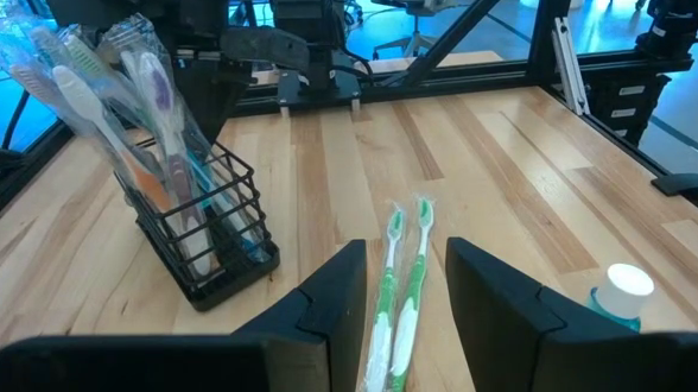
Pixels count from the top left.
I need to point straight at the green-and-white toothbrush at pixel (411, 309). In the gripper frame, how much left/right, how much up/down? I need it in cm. 1.6 centimeters to the right, then 13.2 centimeters down
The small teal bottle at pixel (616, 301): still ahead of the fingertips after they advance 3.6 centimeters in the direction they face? yep
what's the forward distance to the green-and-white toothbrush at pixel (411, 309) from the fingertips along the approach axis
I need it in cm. approx. 14.1 centimeters
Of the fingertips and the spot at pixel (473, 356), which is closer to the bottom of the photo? the spot at pixel (473, 356)
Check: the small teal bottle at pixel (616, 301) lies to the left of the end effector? nope
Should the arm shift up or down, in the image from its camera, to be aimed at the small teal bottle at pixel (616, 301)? down
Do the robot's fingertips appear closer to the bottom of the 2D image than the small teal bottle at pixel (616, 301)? nope
